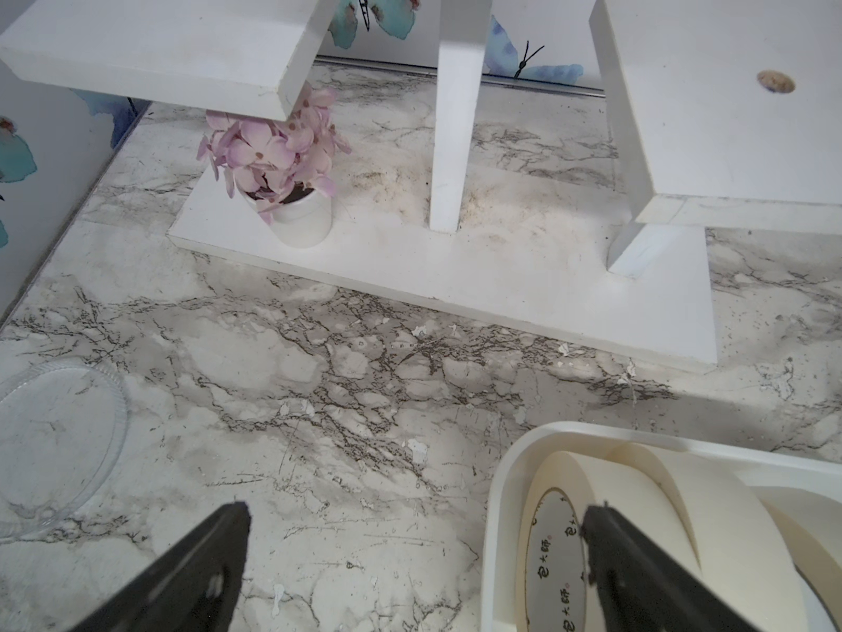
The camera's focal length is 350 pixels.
The approach depth from the fingertips to the flower pot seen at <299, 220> is about 0.210 metres.
In the gripper's forward direction, the gap from the tips to the roll seen at <748, 573> measures 0.015 metres.
In the tool frame, the flower pot's up/down displacement from the approach line is 0.031 metres up.
To aim directly at the roll seen at <748, 573>, the end effector must shift, in its own camera frame, down.
